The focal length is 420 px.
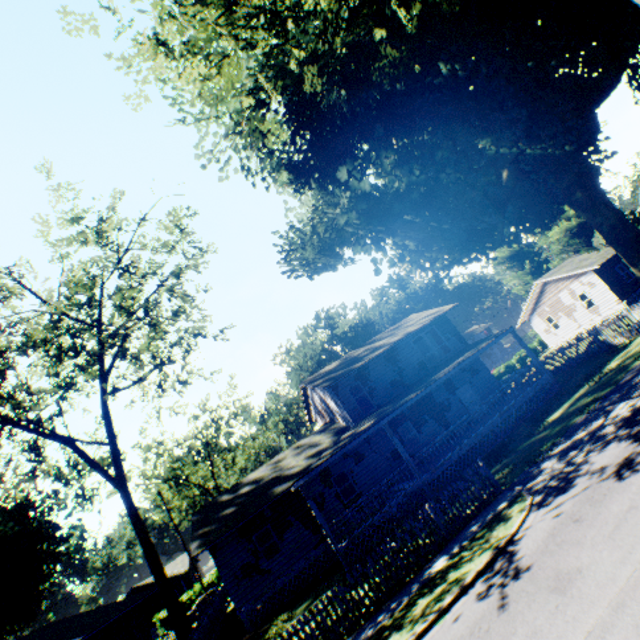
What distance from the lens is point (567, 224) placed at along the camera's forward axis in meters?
38.0

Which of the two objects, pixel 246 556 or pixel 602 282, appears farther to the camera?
pixel 602 282

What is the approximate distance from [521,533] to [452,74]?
69.9ft

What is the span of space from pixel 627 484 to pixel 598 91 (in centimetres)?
2305

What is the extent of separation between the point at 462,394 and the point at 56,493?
28973 millimetres

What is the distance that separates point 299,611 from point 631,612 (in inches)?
667

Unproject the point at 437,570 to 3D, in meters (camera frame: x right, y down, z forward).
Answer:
(3.41, 7.09, 12.44)

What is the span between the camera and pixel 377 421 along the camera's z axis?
22.1 metres

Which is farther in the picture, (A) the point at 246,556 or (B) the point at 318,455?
(B) the point at 318,455

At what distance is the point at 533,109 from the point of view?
16.8 meters

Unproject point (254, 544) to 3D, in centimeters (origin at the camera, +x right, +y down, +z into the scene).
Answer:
(-329, 1175, 2401)

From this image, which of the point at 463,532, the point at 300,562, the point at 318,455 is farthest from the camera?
the point at 318,455

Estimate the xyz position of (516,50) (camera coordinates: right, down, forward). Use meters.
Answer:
(11.45, -15.67, 22.37)

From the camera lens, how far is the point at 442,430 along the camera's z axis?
2726 cm

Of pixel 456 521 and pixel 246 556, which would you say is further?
pixel 246 556

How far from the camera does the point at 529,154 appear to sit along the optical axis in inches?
750

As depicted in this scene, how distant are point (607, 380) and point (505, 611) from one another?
1413cm

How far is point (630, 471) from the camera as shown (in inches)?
378

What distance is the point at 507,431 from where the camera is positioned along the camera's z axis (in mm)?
22566

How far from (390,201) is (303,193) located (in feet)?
21.3

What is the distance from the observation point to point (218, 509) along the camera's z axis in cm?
2677

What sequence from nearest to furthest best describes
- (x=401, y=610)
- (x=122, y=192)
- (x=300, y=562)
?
1. (x=401, y=610)
2. (x=300, y=562)
3. (x=122, y=192)

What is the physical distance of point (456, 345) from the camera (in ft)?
97.4
